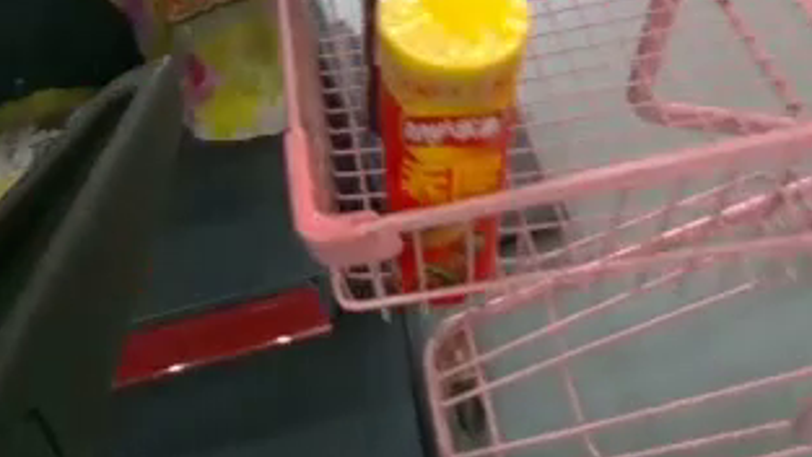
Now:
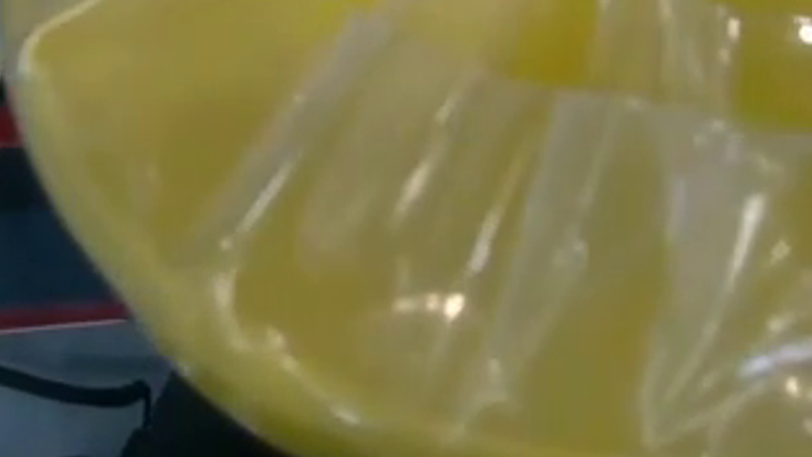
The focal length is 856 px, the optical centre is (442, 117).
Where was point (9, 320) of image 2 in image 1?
out of view
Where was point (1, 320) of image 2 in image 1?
out of view
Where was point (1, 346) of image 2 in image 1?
out of view
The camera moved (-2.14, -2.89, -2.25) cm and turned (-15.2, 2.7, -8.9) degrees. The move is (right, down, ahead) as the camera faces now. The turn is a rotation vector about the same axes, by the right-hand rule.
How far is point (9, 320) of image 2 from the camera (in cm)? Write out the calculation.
Match in image 1: out of view, so can't triangulate
Estimated depth: about 104.2 cm
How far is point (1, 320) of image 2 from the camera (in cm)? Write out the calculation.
Match in image 1: out of view, so can't triangulate
Estimated depth: about 104.2 cm
